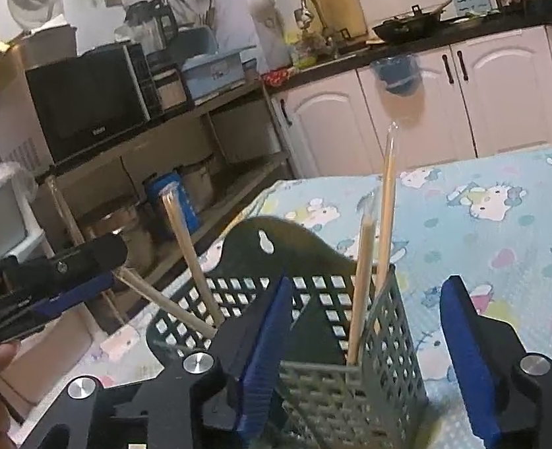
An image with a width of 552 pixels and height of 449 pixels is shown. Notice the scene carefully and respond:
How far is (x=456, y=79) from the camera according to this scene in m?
1.43

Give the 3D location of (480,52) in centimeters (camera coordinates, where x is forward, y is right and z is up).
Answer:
(133.6, 78.1, 67.5)

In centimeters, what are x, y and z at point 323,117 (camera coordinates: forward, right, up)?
(175.1, 20.4, 47.2)

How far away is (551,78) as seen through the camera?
1.24 metres

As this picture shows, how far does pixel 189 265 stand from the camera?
1.065ft

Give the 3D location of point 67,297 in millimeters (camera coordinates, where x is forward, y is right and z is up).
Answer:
(171, -99, -35)

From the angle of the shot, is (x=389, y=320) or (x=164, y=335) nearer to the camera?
(x=389, y=320)

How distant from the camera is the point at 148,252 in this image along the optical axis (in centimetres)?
111.4

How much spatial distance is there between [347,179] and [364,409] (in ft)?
1.88

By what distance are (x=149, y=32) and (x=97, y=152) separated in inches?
20.89

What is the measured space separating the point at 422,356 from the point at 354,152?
1.55 m

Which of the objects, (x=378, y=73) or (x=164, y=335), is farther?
(x=378, y=73)

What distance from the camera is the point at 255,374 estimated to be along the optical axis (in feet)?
0.28

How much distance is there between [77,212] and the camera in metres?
1.33

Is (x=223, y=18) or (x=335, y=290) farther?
(x=223, y=18)

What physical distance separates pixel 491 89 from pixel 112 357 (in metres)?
1.56

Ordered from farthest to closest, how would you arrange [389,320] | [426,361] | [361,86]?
[361,86]
[426,361]
[389,320]

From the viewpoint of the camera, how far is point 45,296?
160 millimetres

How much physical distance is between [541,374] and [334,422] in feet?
0.63

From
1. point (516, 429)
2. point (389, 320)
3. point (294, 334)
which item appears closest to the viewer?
point (516, 429)

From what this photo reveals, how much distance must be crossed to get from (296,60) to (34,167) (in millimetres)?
1588

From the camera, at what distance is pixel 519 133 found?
4.664 ft

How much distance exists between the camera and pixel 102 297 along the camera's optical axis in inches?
39.41
